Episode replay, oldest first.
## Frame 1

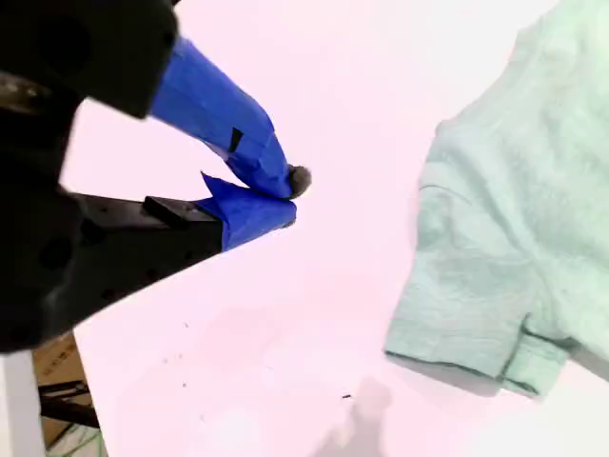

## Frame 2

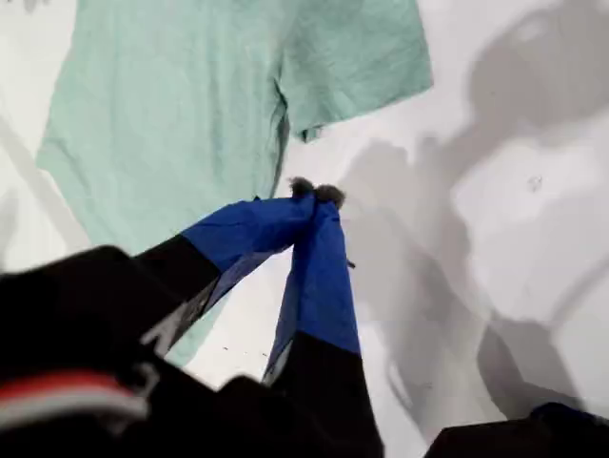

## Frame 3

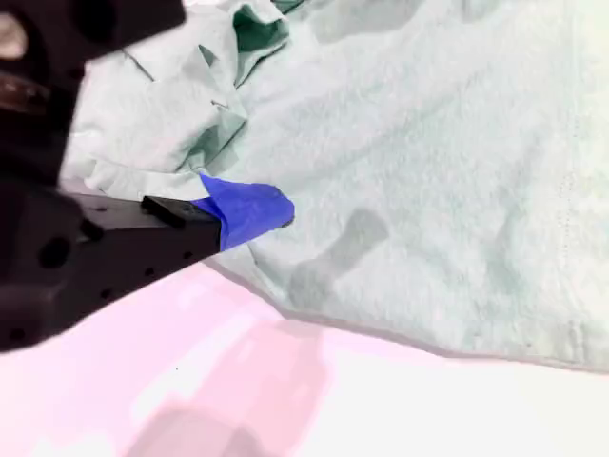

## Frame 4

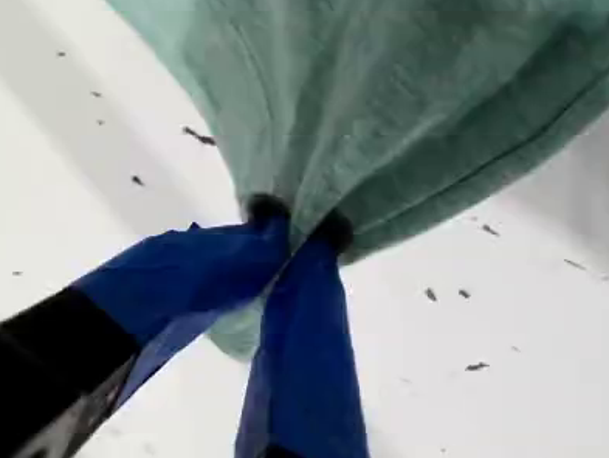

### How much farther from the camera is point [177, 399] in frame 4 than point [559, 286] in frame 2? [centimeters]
4.7cm.

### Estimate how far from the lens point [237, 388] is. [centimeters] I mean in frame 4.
About 23.9cm.

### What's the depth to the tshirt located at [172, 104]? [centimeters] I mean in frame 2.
About 32.0cm.

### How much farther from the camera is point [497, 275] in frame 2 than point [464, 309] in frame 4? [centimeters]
4.1cm.

